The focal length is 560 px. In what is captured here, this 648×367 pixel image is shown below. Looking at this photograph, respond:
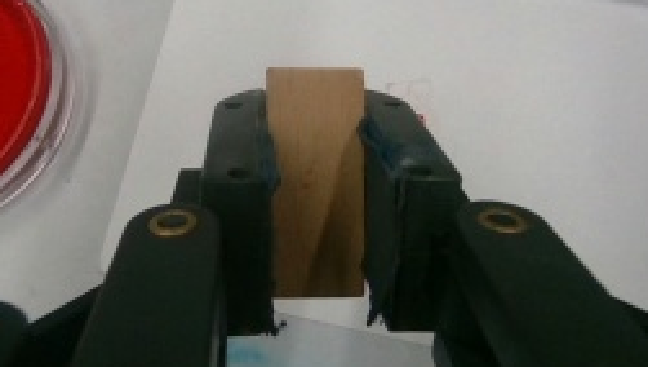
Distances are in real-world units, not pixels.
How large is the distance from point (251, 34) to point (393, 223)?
4.06 inches

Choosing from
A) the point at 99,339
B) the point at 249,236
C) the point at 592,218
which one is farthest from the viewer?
the point at 592,218

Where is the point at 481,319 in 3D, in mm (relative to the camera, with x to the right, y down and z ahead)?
(19, 17, 71)

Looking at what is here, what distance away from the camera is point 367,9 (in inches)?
6.67

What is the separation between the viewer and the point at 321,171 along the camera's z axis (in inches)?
3.84

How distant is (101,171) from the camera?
159 mm

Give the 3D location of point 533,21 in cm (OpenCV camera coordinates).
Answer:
(6.1, -4.7, 16.8)

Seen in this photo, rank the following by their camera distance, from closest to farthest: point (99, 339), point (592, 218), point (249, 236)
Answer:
point (99, 339) → point (249, 236) → point (592, 218)

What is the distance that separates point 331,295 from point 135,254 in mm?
42

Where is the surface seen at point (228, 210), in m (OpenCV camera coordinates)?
(-0.014, 0.004, 0.079)

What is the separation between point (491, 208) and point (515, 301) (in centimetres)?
2.0

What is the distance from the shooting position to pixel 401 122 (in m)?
0.10

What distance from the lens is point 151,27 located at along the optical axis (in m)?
0.17

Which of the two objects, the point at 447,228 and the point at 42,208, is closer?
the point at 447,228

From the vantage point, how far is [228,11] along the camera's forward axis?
170 millimetres

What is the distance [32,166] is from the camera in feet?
0.51

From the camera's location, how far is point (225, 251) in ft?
0.27

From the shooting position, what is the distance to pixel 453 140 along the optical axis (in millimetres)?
161

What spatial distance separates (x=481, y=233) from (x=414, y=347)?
81 millimetres

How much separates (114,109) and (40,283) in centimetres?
5.4

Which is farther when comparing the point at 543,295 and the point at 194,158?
the point at 194,158

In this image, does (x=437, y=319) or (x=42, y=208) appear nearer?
(x=437, y=319)

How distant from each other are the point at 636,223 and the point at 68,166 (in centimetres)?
15.9
